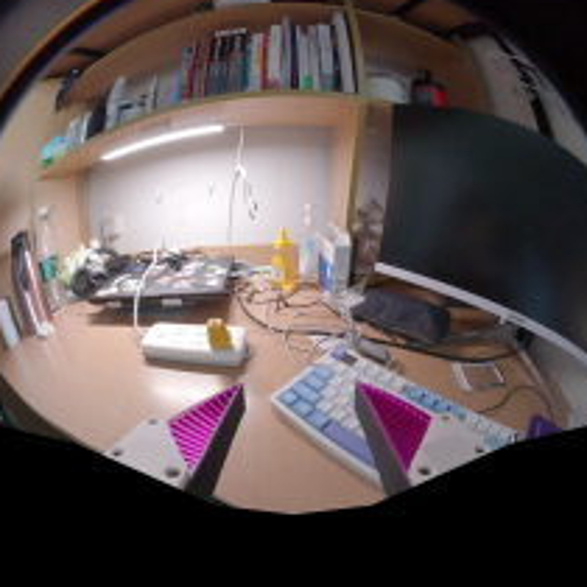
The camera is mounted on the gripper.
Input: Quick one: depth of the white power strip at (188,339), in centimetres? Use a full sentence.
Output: The camera sees the white power strip at (188,339) at a depth of 36.2 centimetres.
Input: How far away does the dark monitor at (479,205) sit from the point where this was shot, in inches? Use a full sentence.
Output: The distance between the lens and the dark monitor at (479,205) is 11.6 inches.
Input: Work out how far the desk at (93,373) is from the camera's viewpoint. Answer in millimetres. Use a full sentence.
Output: Measured from the camera, the desk at (93,373) is 292 millimetres away.
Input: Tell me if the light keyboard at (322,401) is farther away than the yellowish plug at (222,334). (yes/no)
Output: no
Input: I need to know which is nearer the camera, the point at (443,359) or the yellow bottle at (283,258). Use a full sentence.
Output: Between the point at (443,359) and the yellow bottle at (283,258), the one closer to the camera is the point at (443,359).
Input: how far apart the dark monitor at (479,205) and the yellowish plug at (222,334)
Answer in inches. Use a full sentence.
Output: The vector from the dark monitor at (479,205) to the yellowish plug at (222,334) has a length of 18.0 inches.
